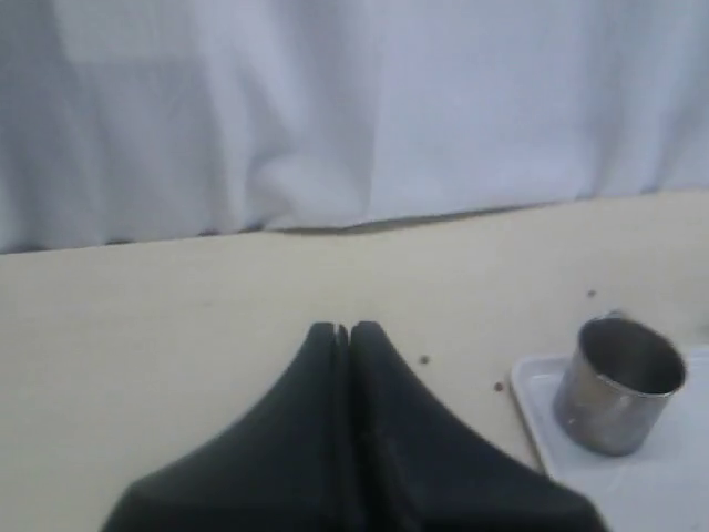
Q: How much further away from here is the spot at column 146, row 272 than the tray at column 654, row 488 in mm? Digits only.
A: 189
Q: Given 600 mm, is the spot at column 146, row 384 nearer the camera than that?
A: Yes
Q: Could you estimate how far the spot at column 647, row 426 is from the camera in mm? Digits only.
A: 421
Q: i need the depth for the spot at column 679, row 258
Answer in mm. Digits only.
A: 658
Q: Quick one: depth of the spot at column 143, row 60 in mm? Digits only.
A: 528
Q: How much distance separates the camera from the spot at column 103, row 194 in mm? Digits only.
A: 606
